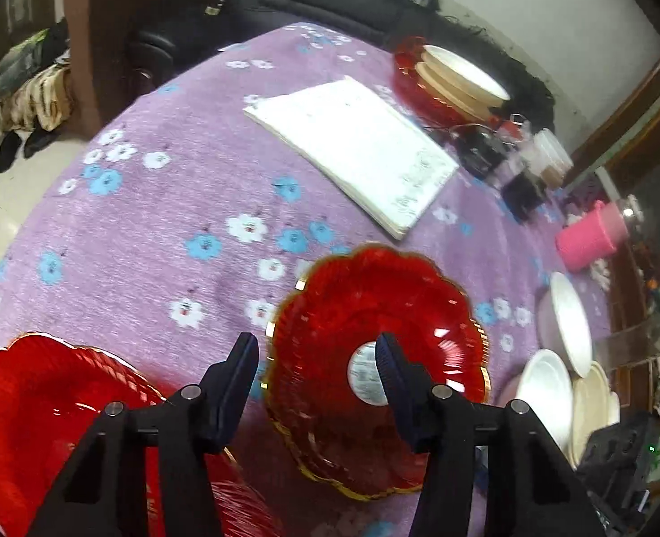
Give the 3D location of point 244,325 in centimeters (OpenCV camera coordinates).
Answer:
(-5.0, 3.4, 15.6)

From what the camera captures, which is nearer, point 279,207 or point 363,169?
point 279,207

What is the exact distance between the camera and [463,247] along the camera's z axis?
24.7cm

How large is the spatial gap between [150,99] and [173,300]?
0.208 metres

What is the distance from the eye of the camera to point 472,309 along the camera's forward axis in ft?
0.726

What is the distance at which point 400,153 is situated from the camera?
0.272 metres

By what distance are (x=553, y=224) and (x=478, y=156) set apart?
0.241 meters

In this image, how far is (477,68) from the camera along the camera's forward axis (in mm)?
334

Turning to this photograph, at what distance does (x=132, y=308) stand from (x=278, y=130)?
0.613 feet

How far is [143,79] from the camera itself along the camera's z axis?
0.739 metres

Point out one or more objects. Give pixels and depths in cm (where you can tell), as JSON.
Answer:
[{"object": "red plate", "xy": [375, 354]}, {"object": "purple cloth", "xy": [159, 241], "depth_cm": 15.4}, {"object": "white paper", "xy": [356, 147], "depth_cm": 24.8}]

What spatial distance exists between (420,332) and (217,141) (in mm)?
217

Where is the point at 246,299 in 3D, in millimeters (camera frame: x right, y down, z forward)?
(-51, 19, 163)

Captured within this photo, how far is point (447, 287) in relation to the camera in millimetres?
182

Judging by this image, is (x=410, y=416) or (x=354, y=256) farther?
(x=354, y=256)

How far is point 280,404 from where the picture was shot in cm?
13.1

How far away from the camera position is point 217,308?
0.154m

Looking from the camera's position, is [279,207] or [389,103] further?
[389,103]
